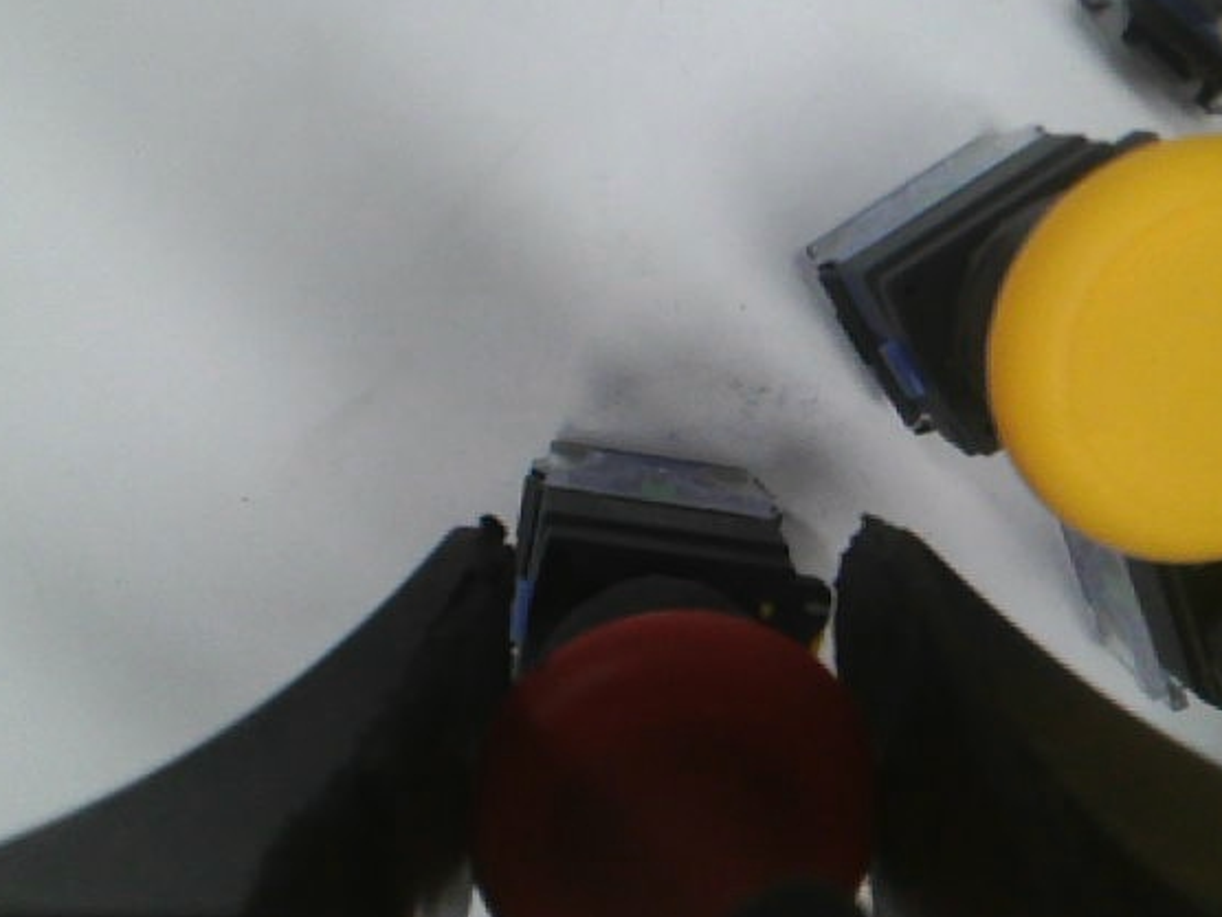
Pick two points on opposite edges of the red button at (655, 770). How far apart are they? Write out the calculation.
True size ~ 3.6 cm
Edge pixels: (486, 770), (867, 770)
Apparent size = 867 - 486 = 381 px
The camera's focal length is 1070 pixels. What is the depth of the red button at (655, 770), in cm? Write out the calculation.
Distance = focal length * true size / apparent size = 1070 * 3.6 / 381 = 10.1 cm
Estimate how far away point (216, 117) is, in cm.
15.6
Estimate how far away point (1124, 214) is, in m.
0.092
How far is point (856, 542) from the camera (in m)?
0.127
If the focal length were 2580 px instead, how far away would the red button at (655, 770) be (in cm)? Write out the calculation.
Distance = focal length * true size / apparent size = 2580 * 3.6 / 381 = 24.4 cm
